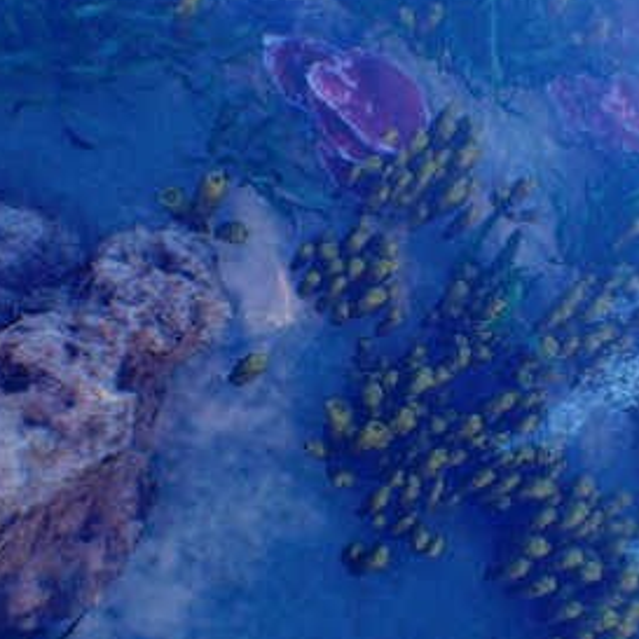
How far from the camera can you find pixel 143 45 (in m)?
6.86

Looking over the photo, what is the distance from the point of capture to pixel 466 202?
25.1ft

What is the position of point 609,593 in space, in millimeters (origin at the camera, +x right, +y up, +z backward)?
(2307, -2181, -5555)

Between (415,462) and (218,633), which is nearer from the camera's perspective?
(218,633)

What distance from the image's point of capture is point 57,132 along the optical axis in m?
6.20

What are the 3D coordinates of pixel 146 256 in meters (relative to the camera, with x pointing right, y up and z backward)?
(-0.96, 0.36, -4.71)

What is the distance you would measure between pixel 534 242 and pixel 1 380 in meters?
5.46

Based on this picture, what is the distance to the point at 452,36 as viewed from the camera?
8012 millimetres

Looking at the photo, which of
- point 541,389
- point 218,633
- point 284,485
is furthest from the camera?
point 541,389

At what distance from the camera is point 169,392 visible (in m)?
5.67

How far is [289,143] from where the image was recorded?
7.04 metres

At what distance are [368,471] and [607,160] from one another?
201 inches

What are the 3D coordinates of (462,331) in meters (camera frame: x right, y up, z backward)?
(1.30, -0.11, -6.52)

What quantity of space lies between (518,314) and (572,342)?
0.66 meters

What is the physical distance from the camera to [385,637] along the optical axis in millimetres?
5459

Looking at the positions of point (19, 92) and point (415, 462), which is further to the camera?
point (19, 92)

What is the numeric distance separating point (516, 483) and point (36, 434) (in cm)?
356

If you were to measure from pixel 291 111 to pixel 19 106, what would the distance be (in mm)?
2249

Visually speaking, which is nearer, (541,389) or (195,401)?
(195,401)

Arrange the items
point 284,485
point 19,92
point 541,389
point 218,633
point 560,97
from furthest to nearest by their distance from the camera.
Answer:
point 560,97 → point 541,389 → point 19,92 → point 284,485 → point 218,633

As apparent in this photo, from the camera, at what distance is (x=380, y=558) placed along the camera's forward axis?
5188 millimetres

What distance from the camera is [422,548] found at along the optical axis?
18.5ft

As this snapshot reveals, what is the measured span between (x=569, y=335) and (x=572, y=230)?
1836mm
